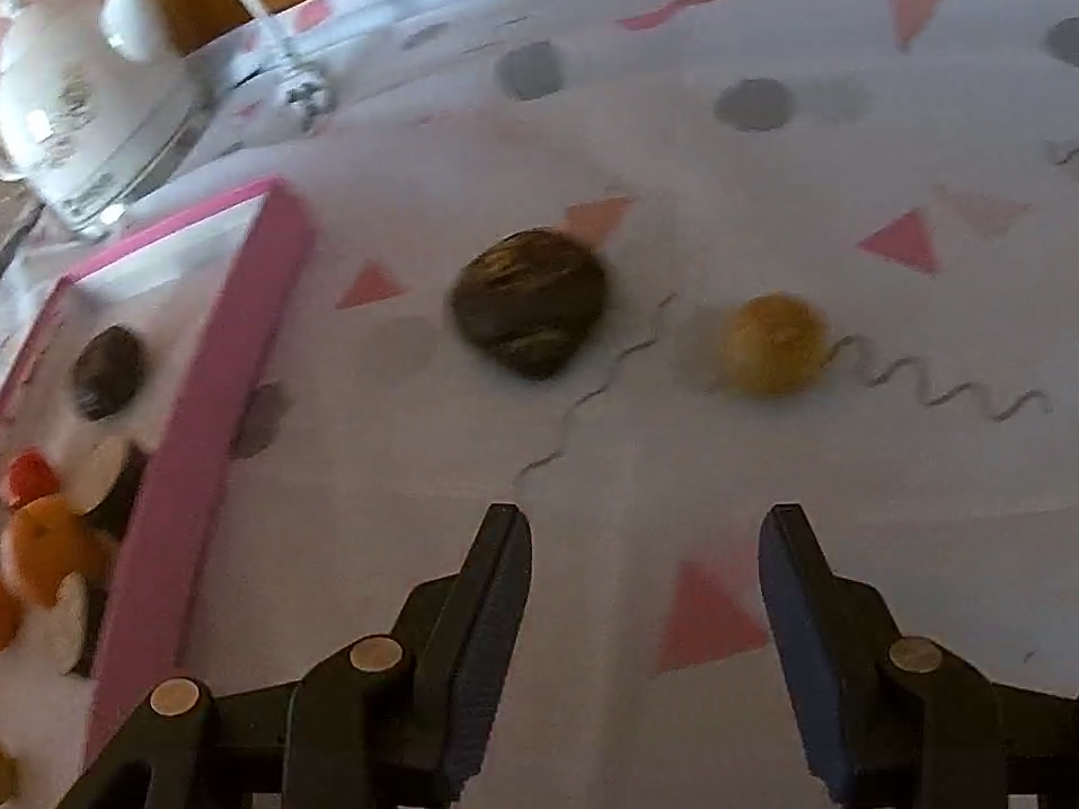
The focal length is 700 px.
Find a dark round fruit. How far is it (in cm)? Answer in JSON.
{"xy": [530, 301], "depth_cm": 18.7}
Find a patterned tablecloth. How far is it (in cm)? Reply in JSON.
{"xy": [997, 249], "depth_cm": 18.6}
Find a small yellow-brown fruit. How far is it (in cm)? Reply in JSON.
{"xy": [774, 344], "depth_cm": 16.1}
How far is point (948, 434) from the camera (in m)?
0.16
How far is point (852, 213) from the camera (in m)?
0.21
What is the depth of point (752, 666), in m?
0.13
